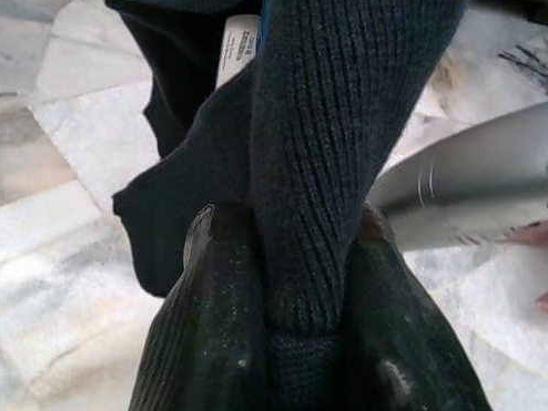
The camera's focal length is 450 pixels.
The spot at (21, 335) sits 81.1 cm from the camera.
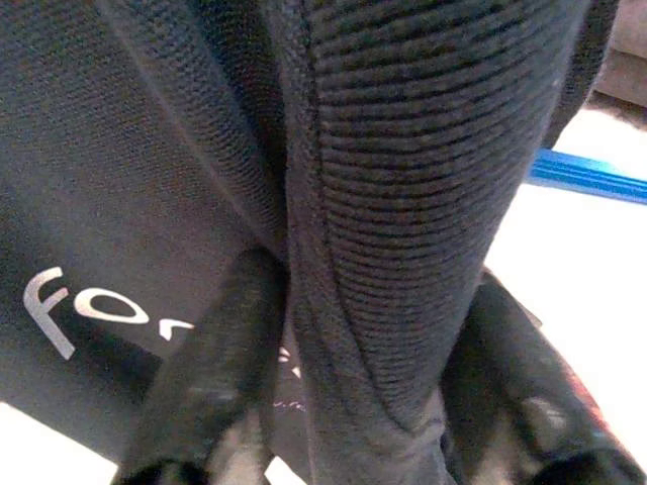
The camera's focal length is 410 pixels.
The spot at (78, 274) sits 13.0 cm from the camera.
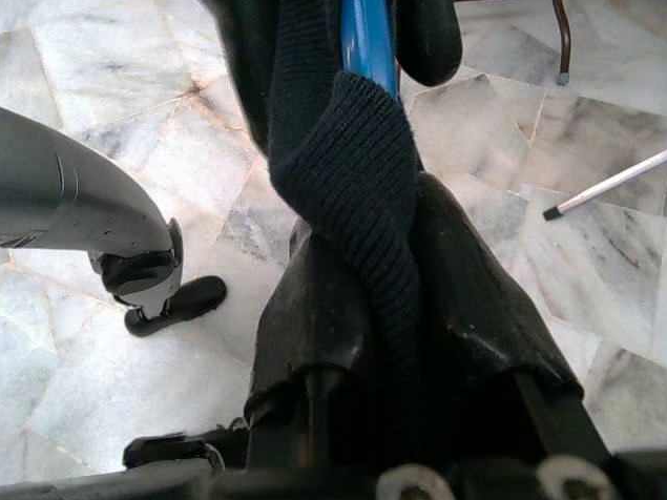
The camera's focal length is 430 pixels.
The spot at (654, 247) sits 95.9 cm from the camera.
